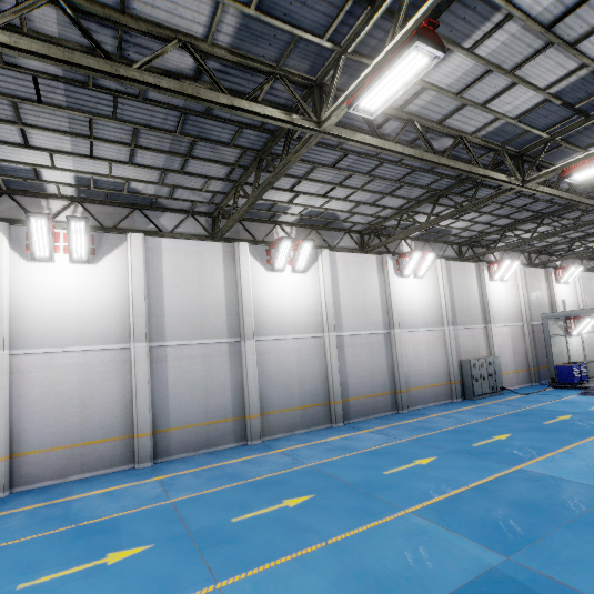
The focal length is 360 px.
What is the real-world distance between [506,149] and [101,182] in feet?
41.5

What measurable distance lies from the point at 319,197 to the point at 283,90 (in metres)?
5.65

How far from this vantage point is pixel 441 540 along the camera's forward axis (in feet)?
19.6

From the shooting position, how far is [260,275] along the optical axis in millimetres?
14952

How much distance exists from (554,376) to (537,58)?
19562mm

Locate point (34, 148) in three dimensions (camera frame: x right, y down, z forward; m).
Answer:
(-6.73, -3.78, 9.20)

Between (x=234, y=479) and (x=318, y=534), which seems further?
(x=234, y=479)

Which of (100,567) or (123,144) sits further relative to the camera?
(123,144)

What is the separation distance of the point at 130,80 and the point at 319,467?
10065 mm

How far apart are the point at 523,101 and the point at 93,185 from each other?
12.4m

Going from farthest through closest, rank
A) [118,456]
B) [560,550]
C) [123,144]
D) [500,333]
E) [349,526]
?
[500,333] → [118,456] → [123,144] → [349,526] → [560,550]

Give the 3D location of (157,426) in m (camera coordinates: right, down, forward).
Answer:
(-4.86, 4.54, 11.95)

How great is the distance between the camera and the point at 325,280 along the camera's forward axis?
16.3 meters

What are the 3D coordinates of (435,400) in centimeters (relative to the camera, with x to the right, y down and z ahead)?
(738, 557, 1883)

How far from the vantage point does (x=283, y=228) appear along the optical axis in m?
16.0

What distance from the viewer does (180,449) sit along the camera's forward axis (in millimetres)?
12186

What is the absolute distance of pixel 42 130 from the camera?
8548 millimetres

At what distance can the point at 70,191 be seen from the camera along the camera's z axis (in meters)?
11.7

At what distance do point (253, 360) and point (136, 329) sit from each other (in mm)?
4477

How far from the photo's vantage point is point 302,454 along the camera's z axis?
1155 centimetres

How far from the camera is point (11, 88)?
24.1 ft

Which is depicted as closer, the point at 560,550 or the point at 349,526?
the point at 560,550

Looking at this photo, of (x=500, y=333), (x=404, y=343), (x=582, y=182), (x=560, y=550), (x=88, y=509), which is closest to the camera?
(x=560, y=550)
